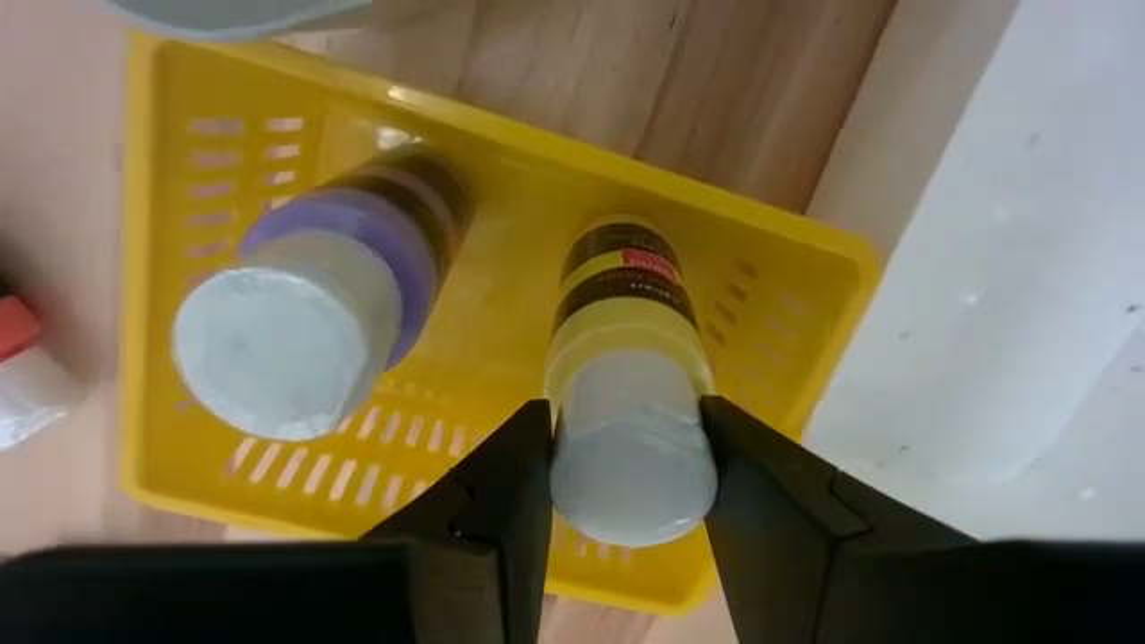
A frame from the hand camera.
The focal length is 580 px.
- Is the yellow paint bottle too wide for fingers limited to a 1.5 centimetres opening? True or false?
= true
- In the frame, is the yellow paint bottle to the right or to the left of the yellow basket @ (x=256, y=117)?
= right
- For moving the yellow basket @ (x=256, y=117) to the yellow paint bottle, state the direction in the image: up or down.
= down
